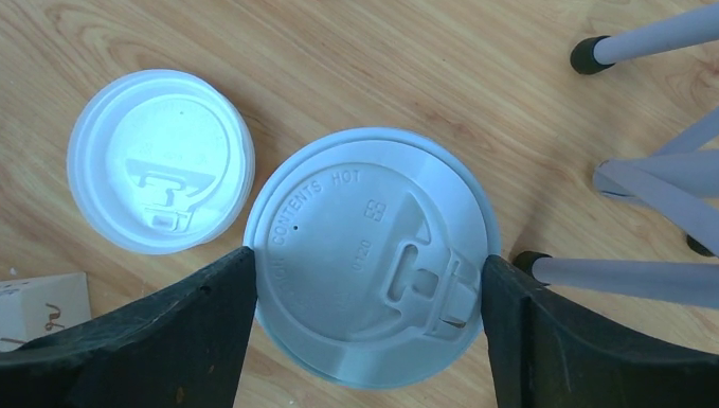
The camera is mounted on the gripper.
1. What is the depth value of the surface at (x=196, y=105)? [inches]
10 in
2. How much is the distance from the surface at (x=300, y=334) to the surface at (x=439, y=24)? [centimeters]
20 cm
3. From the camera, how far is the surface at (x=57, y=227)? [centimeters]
26 cm
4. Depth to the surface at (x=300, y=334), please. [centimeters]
14 cm
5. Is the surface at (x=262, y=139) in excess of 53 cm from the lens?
No
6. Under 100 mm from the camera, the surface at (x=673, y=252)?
No
